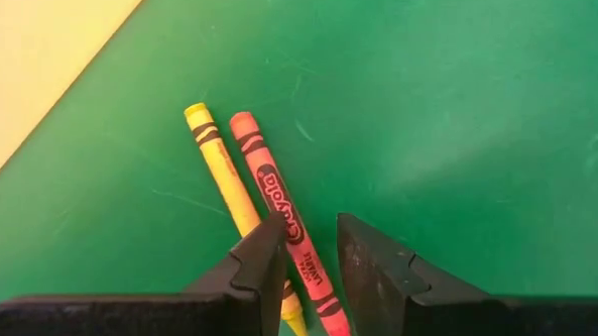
How far left or right should I steer the arm to line up with the thin red wax crayon seen at x=296, y=233?
=> Left by 0.5 centimeters
For the thin red wax crayon seen at x=296, y=233, give the up-or-down offset from the gripper's boresight in the wrist image.
=> Down by 0.3 centimeters
